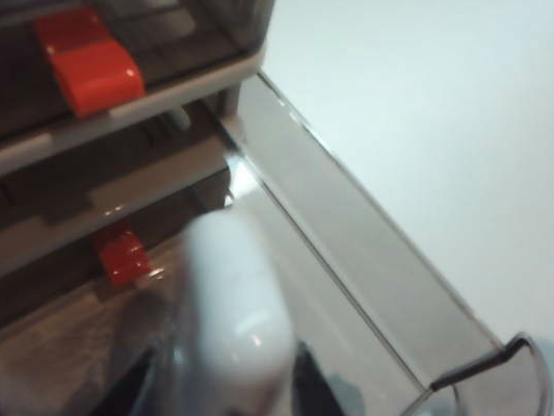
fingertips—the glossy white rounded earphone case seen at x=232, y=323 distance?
Around 1.5 centimeters to the glossy white rounded earphone case seen at x=232, y=323.
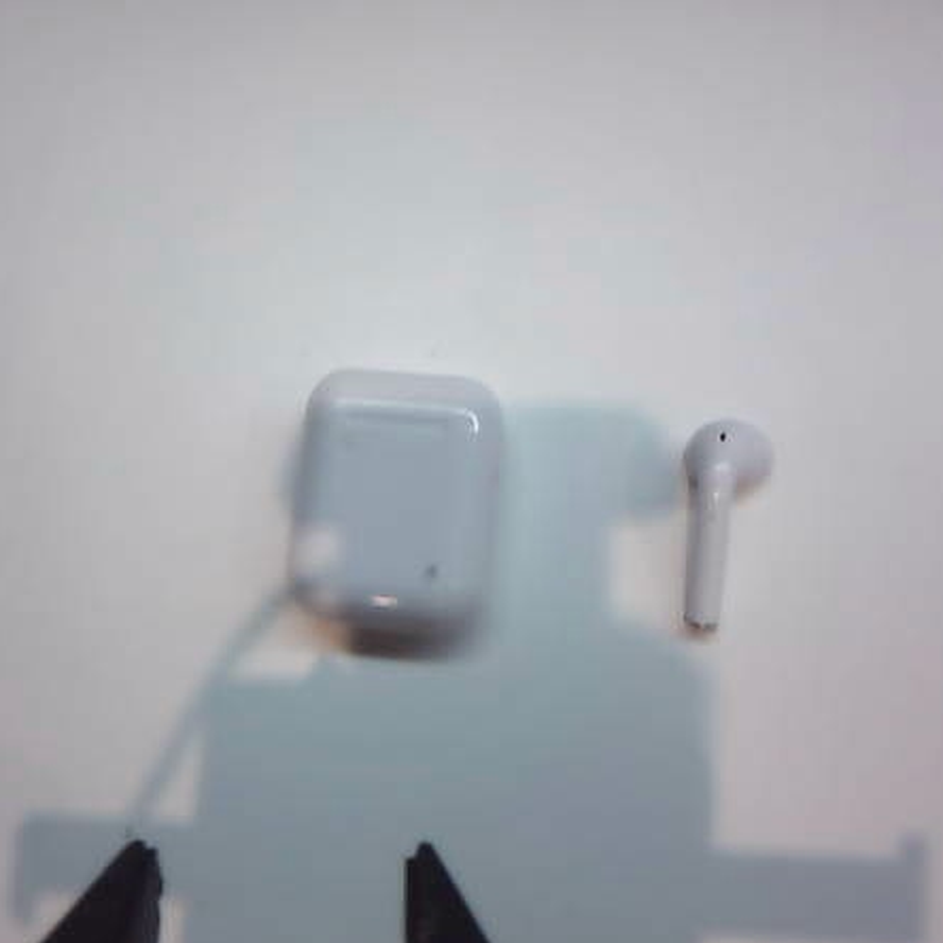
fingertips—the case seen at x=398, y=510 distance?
Around 11.4 centimeters to the case seen at x=398, y=510.
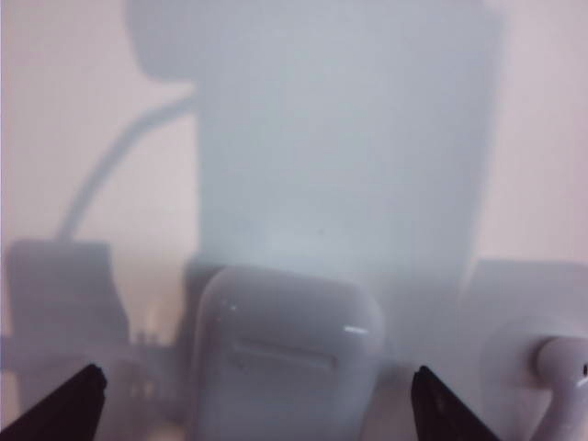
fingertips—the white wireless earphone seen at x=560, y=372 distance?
Around 7.5 centimeters to the white wireless earphone seen at x=560, y=372.
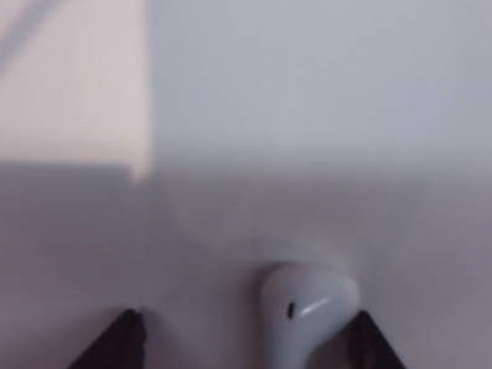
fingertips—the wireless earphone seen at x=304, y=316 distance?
Around 0.9 centimeters to the wireless earphone seen at x=304, y=316.
